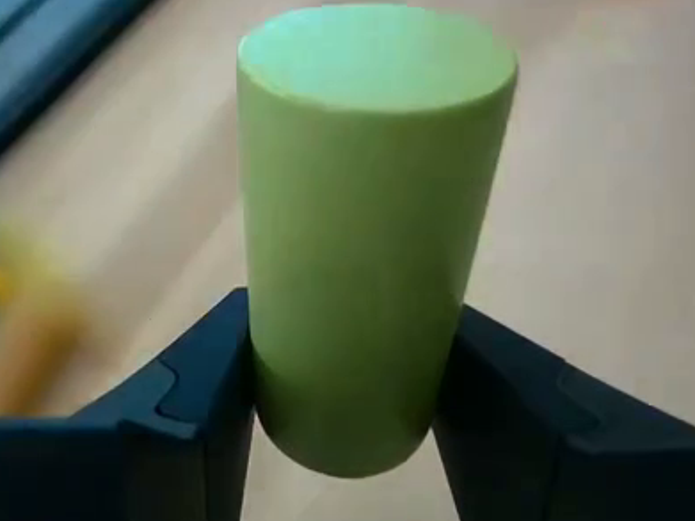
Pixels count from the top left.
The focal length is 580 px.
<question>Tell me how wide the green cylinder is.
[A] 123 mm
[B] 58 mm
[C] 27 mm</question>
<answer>C</answer>
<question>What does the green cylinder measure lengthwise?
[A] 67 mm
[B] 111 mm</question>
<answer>A</answer>
